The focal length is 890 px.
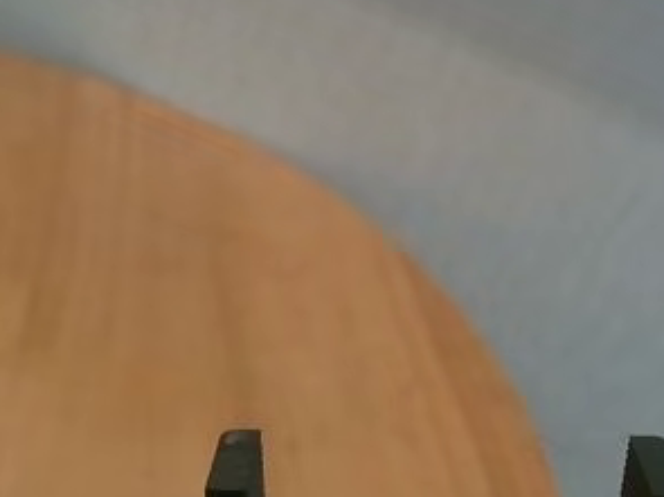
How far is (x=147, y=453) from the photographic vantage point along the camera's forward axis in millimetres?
340

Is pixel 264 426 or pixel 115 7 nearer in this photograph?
pixel 264 426

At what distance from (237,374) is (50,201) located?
0.146m

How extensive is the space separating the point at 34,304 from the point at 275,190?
0.614ft

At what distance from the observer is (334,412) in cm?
39.0

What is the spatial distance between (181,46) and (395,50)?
0.472 ft

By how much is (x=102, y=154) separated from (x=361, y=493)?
0.867 feet

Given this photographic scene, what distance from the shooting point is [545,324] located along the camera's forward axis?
0.575 metres

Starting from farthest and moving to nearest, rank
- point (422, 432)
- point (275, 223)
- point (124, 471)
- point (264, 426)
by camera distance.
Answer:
point (275, 223), point (422, 432), point (264, 426), point (124, 471)

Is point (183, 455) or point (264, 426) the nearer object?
point (183, 455)

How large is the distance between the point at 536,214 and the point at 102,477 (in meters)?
0.322

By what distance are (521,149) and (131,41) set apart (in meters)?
0.264

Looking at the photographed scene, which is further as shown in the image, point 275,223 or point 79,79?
point 79,79

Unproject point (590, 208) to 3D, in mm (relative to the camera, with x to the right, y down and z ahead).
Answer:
(158, -25, 533)

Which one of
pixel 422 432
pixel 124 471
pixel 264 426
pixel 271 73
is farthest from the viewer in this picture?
pixel 271 73

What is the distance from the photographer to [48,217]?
0.449 meters

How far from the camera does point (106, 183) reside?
0.491 meters

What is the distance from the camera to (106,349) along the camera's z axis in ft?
1.250

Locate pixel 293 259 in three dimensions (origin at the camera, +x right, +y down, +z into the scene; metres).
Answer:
(-0.020, 0.006, 0.484)

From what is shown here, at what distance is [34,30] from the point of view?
2.005 ft

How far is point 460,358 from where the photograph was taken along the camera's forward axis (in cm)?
45.2

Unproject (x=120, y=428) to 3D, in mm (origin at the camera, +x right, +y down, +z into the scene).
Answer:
(-80, 68, 346)

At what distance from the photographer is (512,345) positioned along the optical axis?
589mm
